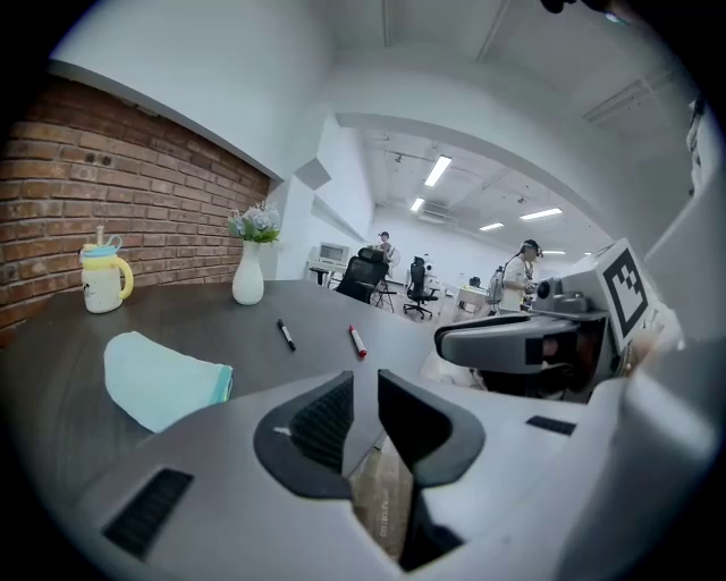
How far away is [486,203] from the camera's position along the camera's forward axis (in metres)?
3.749

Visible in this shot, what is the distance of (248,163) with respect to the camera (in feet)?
2.837

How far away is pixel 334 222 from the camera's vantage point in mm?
2898

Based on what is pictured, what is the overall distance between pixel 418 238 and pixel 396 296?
2.100 meters

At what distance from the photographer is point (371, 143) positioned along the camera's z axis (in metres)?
2.666

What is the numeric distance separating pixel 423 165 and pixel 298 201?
310.9 centimetres

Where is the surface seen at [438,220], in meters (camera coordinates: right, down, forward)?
(2.336, -2.153, 4.924)

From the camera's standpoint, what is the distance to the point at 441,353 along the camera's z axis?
0.127 meters

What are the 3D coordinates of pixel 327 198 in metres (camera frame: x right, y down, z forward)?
(-0.452, -1.123, 1.939)

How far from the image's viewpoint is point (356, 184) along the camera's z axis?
310.0 centimetres

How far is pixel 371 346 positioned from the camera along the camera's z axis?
0.443 m

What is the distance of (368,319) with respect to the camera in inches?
24.62

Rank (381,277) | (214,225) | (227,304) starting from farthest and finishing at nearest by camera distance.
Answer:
(381,277), (214,225), (227,304)

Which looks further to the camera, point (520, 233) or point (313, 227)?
point (520, 233)

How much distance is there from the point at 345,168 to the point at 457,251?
14.316ft

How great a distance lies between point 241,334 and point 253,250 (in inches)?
10.68

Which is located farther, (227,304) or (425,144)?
(425,144)

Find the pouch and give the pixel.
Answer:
[165,379]
